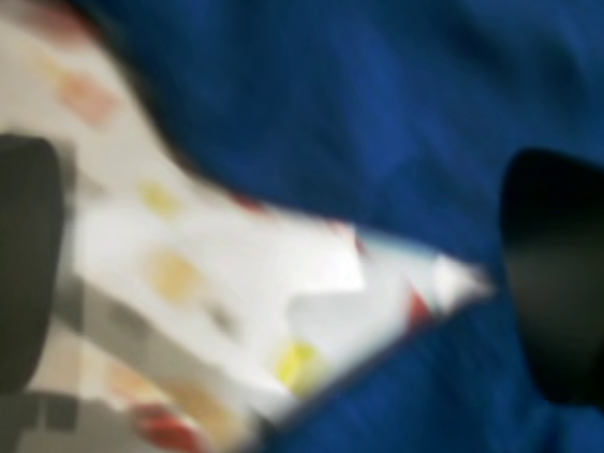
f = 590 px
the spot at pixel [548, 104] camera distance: 14.4 cm
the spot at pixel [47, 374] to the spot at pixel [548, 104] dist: 13.2 cm
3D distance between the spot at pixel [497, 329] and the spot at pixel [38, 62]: 11.9 cm
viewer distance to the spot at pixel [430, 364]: 13.5 cm
